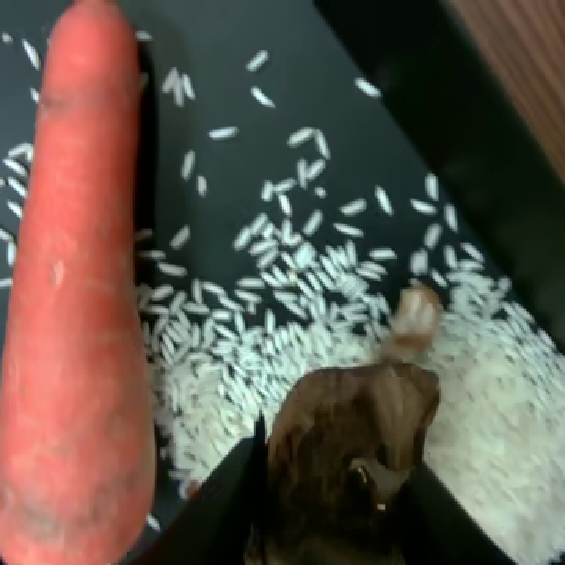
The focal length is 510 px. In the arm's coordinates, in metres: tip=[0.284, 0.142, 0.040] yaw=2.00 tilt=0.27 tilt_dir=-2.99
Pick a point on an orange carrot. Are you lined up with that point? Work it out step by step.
Orange carrot: at (69, 298)
Going straight down, the gripper lands at: (323, 464)
Offset right in the picture ≈ -0.054 m
Offset up in the picture ≈ 0.027 m
Picture right, in the arm's axes = (cos(yaw), sin(yaw)) = (cos(2.00), sin(2.00)) = (-0.416, 0.909)
Picture up, in the arm's axes = (-sin(yaw), cos(yaw)) = (-0.909, -0.416)
Move = offset right × picture right + offset up × picture up = -0.054 × (-0.416, 0.909) + 0.027 × (-0.909, -0.416) = (-0.002, -0.060) m
New position = tip + move = (0.284, 0.142) + (-0.002, -0.060) = (0.282, 0.082) m
Length of the move = √((-0.002)² + (-0.060)²) = 0.060 m
Lined up (within 0.02 m)? 0.060 ≥ 0.02, so no
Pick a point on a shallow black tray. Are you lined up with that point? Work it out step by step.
Shallow black tray: at (515, 204)
Going straight down, the gripper lands at: (323, 464)
Offset right in the picture ≈ 0.045 m
Offset up in the picture ≈ 0.048 m
Picture right, in the arm's axes = (cos(yaw), sin(yaw)) = (cos(2.00), sin(2.00)) = (-0.416, 0.909)
Picture up, in the arm's axes = (-sin(yaw), cos(yaw)) = (-0.909, -0.416)
Move = offset right × picture right + offset up × picture up = 0.045 × (-0.416, 0.909) + 0.048 × (-0.909, -0.416) = (-0.062, 0.021) m
New position = tip + move = (0.284, 0.142) + (-0.062, 0.021) = (0.222, 0.163) m
Length of the move = √((-0.062)² + 0.021²) = 0.065 m
Lined up (within 0.02 m)? 0.065 ≥ 0.02, so no
